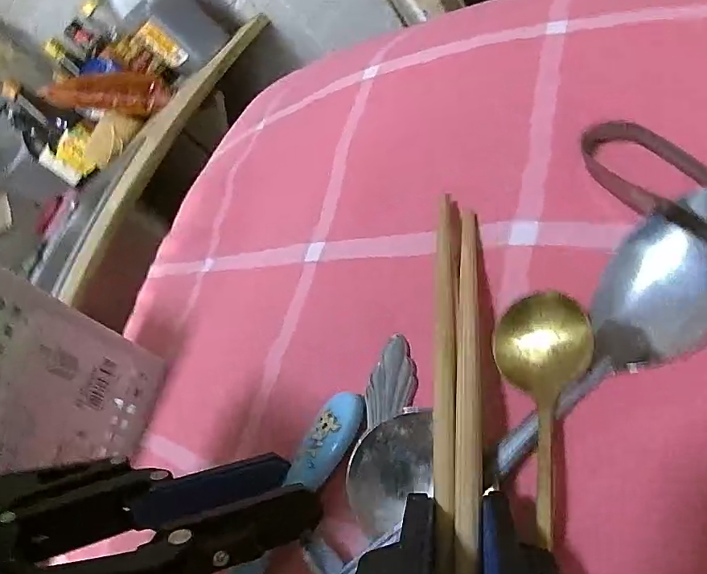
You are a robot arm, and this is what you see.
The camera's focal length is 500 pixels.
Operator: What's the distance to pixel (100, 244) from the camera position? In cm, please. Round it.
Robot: 51 centimetres
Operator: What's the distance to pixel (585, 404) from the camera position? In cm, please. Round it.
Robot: 11 centimetres
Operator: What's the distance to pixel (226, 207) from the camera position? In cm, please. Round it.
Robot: 31 centimetres
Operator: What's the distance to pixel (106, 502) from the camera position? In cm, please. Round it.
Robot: 14 centimetres
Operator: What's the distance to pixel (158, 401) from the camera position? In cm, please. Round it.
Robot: 26 centimetres
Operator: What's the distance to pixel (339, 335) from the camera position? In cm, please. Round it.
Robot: 19 centimetres
